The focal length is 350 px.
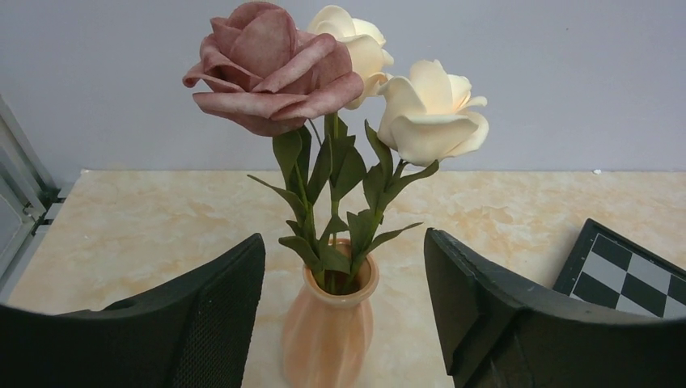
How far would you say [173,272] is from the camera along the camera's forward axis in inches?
11.79

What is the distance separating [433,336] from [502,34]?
29.5 cm

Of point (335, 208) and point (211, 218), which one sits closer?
point (335, 208)

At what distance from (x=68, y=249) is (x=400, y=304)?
295 millimetres

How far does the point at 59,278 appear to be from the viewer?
0.282 metres

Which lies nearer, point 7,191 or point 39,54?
point 39,54

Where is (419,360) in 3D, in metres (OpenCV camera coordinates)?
(0.056, 0.132, 0.274)

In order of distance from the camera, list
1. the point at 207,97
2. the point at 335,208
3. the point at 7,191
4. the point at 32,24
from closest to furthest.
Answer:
the point at 207,97 < the point at 335,208 < the point at 32,24 < the point at 7,191

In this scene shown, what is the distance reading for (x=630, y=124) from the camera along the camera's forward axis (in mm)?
456

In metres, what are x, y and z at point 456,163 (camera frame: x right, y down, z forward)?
(0.140, -0.039, 0.452)

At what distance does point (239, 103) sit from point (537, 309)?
94 millimetres

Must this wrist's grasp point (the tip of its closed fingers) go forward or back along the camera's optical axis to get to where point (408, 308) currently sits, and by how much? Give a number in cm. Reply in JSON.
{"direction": "forward", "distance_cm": 15.6}

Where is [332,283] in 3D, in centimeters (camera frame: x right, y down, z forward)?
(-0.8, 4.6, 18.1)

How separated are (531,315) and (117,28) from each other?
0.354m

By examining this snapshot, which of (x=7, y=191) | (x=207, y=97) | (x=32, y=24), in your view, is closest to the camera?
(x=207, y=97)

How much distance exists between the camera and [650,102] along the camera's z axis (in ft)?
1.427

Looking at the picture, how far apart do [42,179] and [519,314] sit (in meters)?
0.457

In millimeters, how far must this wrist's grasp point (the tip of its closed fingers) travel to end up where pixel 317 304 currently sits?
46

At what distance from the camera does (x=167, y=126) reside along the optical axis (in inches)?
13.90

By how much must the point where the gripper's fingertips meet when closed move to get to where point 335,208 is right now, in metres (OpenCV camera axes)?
(-0.007, -0.012, 0.023)

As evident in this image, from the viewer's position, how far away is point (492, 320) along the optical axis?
0.086m

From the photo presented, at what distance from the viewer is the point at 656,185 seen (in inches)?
19.72

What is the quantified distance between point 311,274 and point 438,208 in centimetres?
26.3

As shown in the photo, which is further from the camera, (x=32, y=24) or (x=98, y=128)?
(x=98, y=128)

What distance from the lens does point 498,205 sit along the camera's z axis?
42.1cm

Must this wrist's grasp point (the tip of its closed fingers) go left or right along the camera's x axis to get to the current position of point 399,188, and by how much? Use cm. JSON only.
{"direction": "right", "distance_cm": 2.3}

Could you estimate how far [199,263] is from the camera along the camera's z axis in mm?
309
